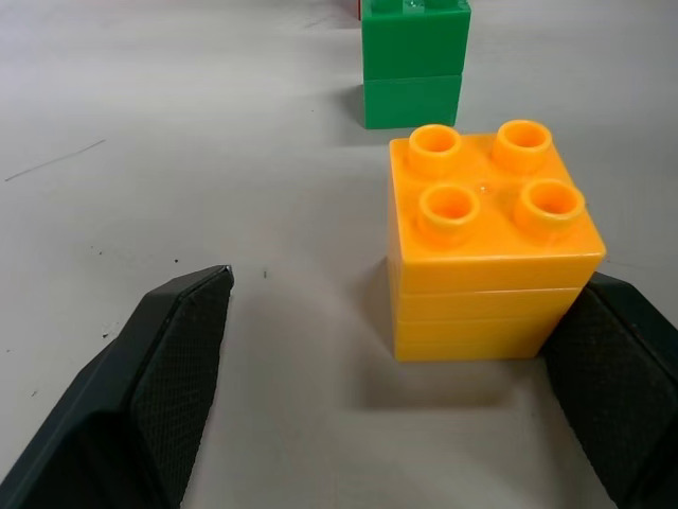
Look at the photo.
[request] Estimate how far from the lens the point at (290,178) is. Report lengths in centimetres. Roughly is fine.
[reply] 13 cm.
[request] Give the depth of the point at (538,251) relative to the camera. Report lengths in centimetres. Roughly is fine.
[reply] 6 cm.
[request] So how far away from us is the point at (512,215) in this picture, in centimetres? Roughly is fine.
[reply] 7 cm.
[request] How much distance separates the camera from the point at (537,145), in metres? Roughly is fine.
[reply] 0.08 m.
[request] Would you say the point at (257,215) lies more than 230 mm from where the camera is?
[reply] Nope.
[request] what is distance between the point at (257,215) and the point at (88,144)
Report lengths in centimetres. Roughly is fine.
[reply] 8 cm.
